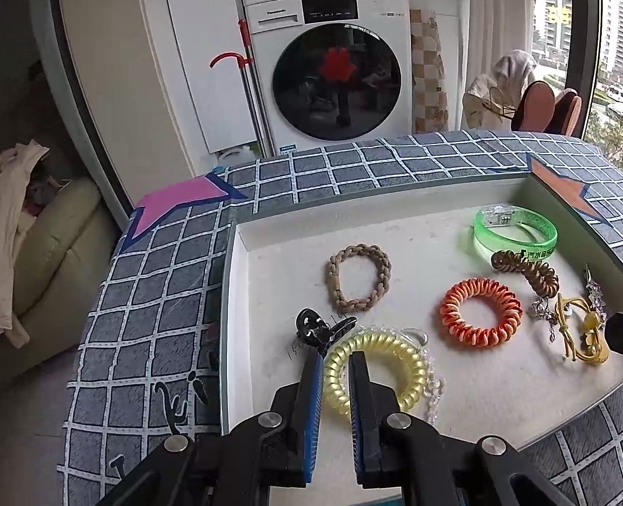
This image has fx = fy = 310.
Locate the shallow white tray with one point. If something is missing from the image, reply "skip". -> (x=274, y=291)
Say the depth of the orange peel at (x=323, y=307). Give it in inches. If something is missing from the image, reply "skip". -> skip
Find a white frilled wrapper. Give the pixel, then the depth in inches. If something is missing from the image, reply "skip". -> skip
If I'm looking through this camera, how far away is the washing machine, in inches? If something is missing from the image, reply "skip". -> 39.4
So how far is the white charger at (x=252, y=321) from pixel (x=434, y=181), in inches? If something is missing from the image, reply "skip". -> skip
